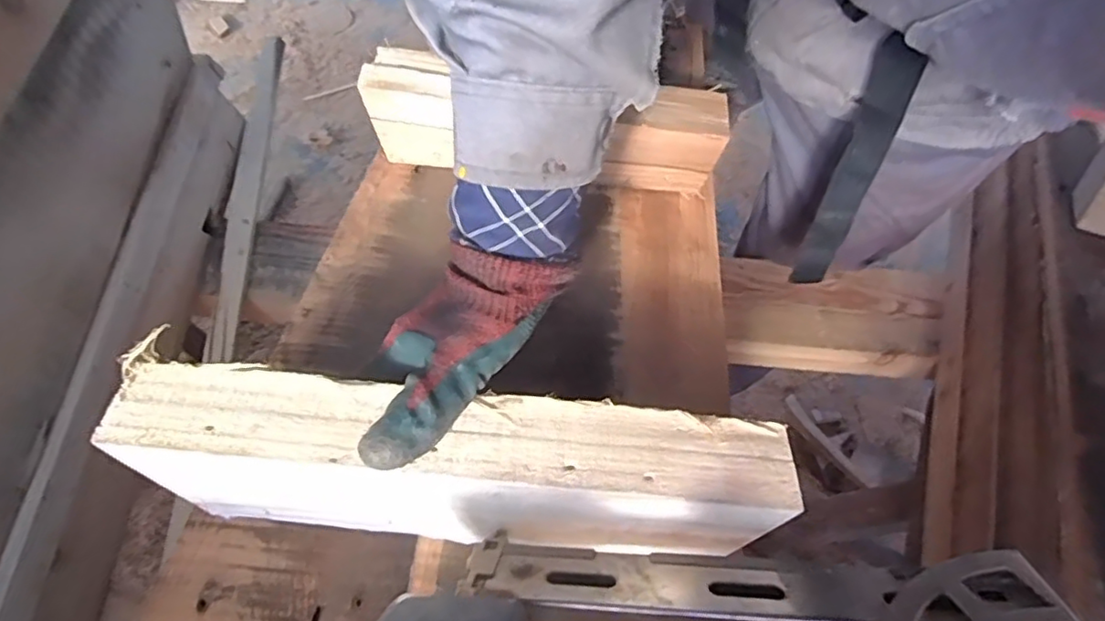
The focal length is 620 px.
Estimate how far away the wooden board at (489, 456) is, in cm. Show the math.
Opposite edges: (107, 411), (798, 514)
Actual size ~ 38.3 cm
Size in the image = sqrt((798 - 107)**2 + (514 - 411)**2) = 699 px
Distance from the camera = focal length * actual size / size in the image = 620 * 38.3 / 699 = 34.0 cm
